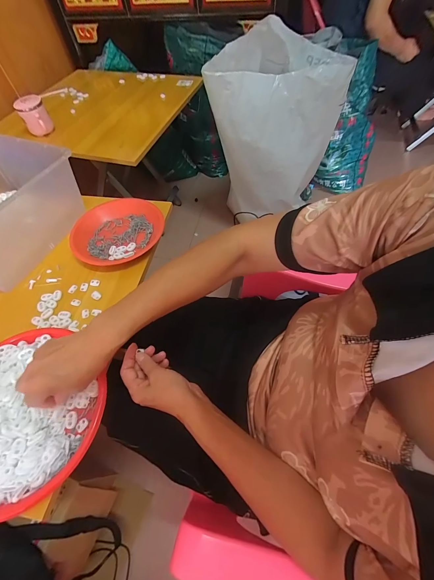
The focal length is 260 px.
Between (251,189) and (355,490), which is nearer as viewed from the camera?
(355,490)

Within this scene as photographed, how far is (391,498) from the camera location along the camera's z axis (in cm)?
20.6

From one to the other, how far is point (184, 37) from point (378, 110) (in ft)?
3.340

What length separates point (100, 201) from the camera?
0.648 m

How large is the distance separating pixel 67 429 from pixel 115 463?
51.4 centimetres

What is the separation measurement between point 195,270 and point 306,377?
7.44 inches

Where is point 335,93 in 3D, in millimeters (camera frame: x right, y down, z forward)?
(334, -554, 739)

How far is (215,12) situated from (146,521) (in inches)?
62.50

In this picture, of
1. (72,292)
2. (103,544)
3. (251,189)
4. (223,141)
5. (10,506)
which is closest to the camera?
(10,506)

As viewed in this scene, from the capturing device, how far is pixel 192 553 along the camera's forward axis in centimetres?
29.6

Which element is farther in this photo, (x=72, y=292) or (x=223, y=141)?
(x=223, y=141)

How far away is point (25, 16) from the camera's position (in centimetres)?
96.0

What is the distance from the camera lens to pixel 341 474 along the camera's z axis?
246 mm

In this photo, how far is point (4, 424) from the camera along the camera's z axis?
1.121ft

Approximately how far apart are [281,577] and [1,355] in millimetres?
476

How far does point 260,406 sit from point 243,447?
6.1 centimetres

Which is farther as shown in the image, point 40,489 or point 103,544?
point 103,544

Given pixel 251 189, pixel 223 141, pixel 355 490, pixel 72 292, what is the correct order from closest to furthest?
1. pixel 355 490
2. pixel 72 292
3. pixel 223 141
4. pixel 251 189

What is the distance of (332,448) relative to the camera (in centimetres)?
26.1

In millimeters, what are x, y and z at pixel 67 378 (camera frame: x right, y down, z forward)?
(-176, 105, 310)

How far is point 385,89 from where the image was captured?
3.743ft

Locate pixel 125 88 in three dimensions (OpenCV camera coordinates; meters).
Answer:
(-0.367, -0.809, 1.056)

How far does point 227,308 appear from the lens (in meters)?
0.516
